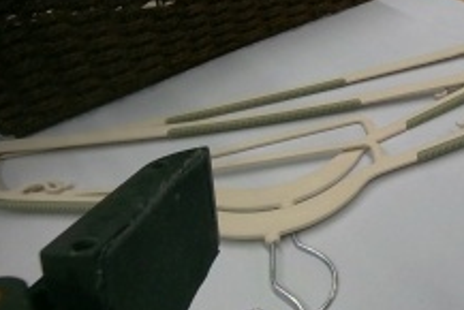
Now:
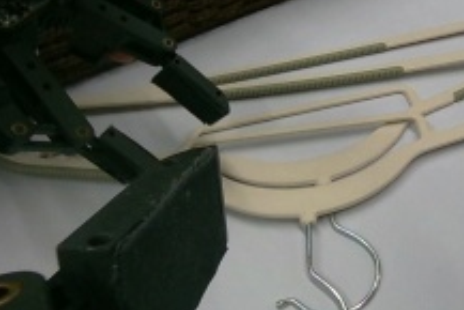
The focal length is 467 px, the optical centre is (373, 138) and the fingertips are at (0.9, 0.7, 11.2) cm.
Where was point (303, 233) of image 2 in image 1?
[268, 251]
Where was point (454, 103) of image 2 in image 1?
[406, 131]
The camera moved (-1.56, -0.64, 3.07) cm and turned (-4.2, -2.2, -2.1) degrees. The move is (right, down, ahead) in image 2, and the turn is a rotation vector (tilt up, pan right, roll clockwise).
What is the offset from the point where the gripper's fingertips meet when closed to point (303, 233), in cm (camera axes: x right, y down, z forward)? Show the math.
Same point in image 1: (268, 251)
Lens distortion: small
Without the rotation = (268, 251) rotated by (4.2, 2.2, 2.1) degrees = (285, 211)
Disparity in y = 211 - 233 = -22 px
Pixels from centre = 211 - 138 = 73 px
Depth = (focal length * move down - pixels from centre * move ahead) / disparity = (467 * (-0.64) - 73 * 3.07) / (-22) = (-298.88 - 224.11) / (-22) = -522.99 / (-22) = 23.8 cm
Right of the camera = (x - centre x) * depth / focal length = (303 - 373) * 23.8 / 467 = -3.6 cm
Down from the camera = (y - centre y) * depth / focal length = (233 - 138) * 23.8 / 467 = 4.8 cm
From the fingertips = (right, down, depth) - fingertips = (-3.6, 4.8, 23.8) - (0.9, 0.7, 11.2) = (-4.5, 4.1, 12.6) cm
Between the fingers? no
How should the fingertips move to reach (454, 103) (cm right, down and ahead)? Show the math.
Same point in image 1: (406, 131)
Lens distortion: small
Without the rotation = (406, 131) rotated by (4.2, 2.2, 2.1) degrees = (425, 98)
Disparity in x = 425 - 454 = -29 px
Pixels from centre = 425 - 373 = 52 px
Depth = (focal length * move right - pixels from centre * move ahead) / disparity = (467 * (-1.56) - 52 * 3.07) / (-29) = (-728.52 - 159.64) / (-29) = -888.16 / (-29) = 30.6 cm
Right of the camera = (x - centre x) * depth / focal length = (454 - 373) * 30.6 / 467 = 5.3 cm
Down from the camera = (y - centre y) * depth / focal length = (103 - 138) * 30.6 / 467 = -2.3 cm
From the fingertips = (right, down, depth) - fingertips = (5.3, -2.3, 30.6) - (0.9, 0.7, 11.2) = (4.4, -3.0, 19.4) cm
Between the fingers? no
